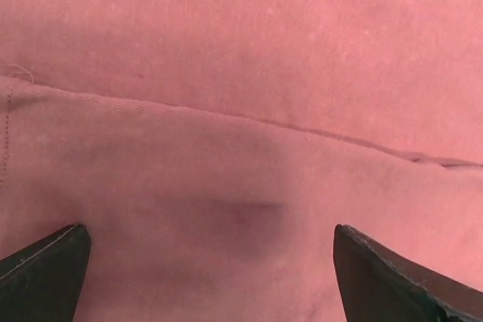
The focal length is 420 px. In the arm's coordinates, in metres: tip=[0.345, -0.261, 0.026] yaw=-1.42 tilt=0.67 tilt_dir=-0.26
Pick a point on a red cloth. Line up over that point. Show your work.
Red cloth: pixel (211, 82)
Going straight down, the gripper lands at: (199, 222)
Error right in the picture ≈ 0.005 m
Error up in the picture ≈ 0.052 m
Picture right, in the arm's axes = (cos(yaw), sin(yaw)) = (cos(-1.42), sin(-1.42)) = (0.150, -0.989)
Picture up, in the arm's axes = (-sin(yaw), cos(yaw)) = (0.989, 0.150)
Move = error right × picture right + error up × picture up = 0.005 × (0.150, -0.989) + 0.052 × (0.989, 0.150) = (0.052, 0.003) m
Goal = tip + move = (0.345, -0.261) + (0.052, 0.003) = (0.397, -0.258) m
Distance to move = √(0.052² + 0.003²) = 0.052 m
Lined up already (within 0.02 m)? 0.052 ≥ 0.02, so no
